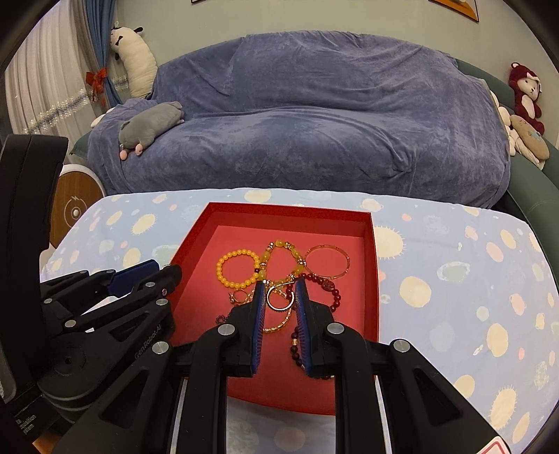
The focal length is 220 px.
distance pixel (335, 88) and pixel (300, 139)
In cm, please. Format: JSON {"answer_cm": 46.1}
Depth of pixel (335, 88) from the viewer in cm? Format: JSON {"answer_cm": 88.0}
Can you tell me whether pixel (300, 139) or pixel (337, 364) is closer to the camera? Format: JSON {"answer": "pixel (337, 364)"}
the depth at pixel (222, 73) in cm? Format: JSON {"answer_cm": 102.2}
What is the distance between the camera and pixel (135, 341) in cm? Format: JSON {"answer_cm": 6.3}
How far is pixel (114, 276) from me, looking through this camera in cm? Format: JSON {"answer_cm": 12.1}
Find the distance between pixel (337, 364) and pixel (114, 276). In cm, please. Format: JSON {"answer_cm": 15.2}
